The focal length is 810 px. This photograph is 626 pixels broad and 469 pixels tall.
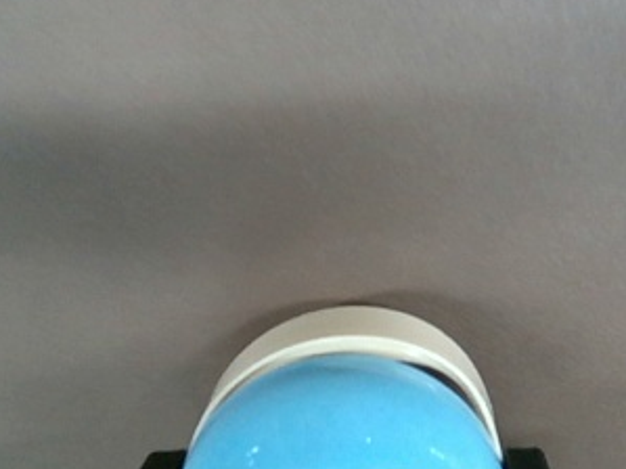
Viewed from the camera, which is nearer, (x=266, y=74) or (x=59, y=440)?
(x=266, y=74)

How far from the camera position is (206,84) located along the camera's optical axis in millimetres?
160

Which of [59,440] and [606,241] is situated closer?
[606,241]

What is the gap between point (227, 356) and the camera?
173 mm

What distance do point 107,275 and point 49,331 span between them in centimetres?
1.8

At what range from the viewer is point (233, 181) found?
0.16 m

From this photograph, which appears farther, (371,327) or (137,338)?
(137,338)

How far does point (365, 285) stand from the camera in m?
0.17

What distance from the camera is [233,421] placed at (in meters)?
0.14

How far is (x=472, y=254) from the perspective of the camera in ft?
0.54

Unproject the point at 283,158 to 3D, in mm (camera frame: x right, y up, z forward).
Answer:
(-6, 15, 162)

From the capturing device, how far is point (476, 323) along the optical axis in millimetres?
167

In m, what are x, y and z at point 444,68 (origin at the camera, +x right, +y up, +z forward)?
(0.026, 0.032, 0.155)

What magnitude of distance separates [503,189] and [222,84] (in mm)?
59

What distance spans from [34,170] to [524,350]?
0.348ft

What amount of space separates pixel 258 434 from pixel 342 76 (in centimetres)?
6.9

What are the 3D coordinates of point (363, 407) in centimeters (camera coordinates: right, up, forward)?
(0.8, -2.8, 13.1)

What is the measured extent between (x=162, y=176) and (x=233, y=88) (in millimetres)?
23

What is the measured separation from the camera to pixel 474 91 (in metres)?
0.15

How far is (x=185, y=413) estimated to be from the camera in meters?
0.18

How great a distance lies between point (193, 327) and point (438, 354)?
0.172 feet
